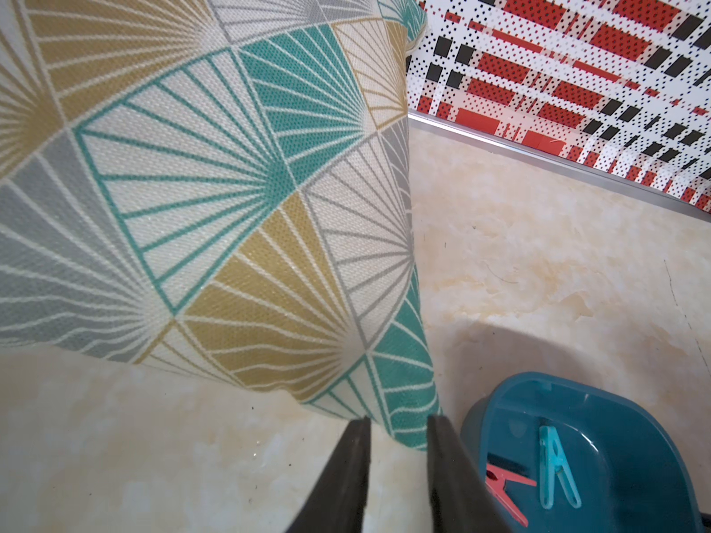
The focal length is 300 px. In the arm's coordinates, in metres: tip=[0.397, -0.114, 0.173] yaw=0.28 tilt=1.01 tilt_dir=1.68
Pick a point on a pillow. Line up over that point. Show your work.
Pillow: pixel (197, 185)
Spot straight below the gripper: (342, 440)
Offset right in the picture ≈ -0.082 m
Offset up in the picture ≈ 0.083 m
Picture right, in the arm's axes = (cos(yaw), sin(yaw)) = (cos(0.28), sin(0.28)) = (0.961, 0.276)
Picture up, in the arm's axes = (-sin(yaw), cos(yaw)) = (-0.276, 0.961)
Move = offset right × picture right + offset up × picture up = -0.082 × (0.961, 0.276) + 0.083 × (-0.276, 0.961) = (-0.102, 0.057) m
Goal = tip + move = (0.397, -0.114) + (-0.102, 0.057) = (0.295, -0.057) m
Length of the move = √((-0.102)² + 0.057²) = 0.117 m
Already lined up (within 0.02 m)? 0.117 ≥ 0.02, so no
